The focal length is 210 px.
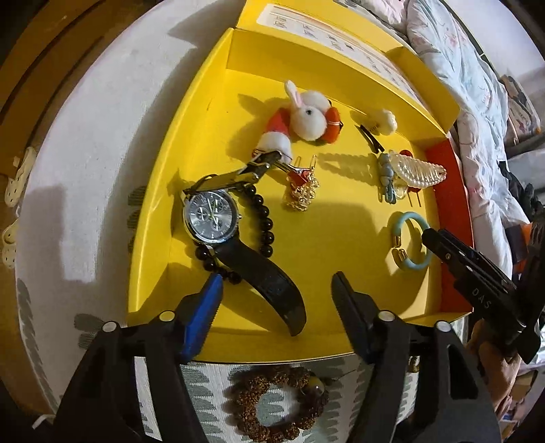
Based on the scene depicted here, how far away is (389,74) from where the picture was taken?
0.700 feet

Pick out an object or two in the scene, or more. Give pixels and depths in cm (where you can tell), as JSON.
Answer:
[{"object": "watch", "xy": [213, 218], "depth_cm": 12.9}, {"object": "entangled black bead bracelet", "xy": [265, 218]}]

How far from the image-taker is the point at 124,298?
112mm

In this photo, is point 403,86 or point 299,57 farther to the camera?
point 403,86

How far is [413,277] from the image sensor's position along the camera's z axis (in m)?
0.190

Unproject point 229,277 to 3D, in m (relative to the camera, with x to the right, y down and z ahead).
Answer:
(-0.029, 0.037, 0.134)

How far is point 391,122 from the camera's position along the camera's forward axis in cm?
19.5

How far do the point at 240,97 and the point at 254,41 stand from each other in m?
0.064

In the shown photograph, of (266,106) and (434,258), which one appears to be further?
(434,258)

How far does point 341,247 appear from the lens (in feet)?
0.552

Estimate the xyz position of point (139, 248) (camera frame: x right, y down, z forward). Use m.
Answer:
(-0.060, 0.012, 0.080)

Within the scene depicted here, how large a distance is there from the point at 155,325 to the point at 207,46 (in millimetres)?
256

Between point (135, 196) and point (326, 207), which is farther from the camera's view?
point (326, 207)

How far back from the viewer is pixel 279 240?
0.503ft

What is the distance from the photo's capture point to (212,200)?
0.430 ft

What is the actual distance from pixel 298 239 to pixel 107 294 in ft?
0.491

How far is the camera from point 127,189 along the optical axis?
0.405ft

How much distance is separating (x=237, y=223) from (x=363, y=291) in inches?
4.83
